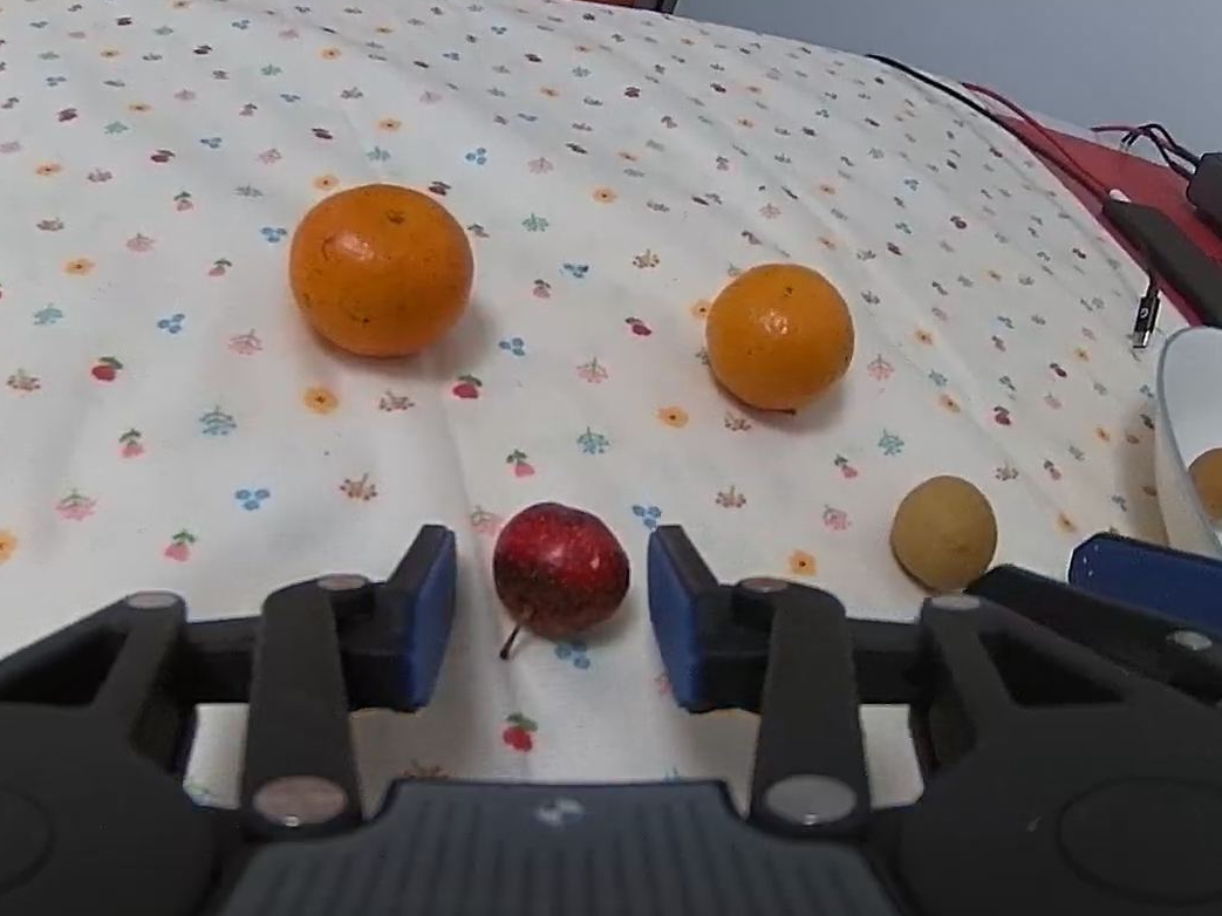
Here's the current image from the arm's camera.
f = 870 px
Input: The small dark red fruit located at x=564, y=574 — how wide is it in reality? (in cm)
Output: 2.5 cm
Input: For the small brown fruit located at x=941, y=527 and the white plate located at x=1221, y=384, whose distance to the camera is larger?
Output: the white plate
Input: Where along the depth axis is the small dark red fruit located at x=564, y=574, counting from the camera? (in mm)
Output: It's 158 mm away.
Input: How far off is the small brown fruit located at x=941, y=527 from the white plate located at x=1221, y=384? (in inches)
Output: roughly 7.5 in
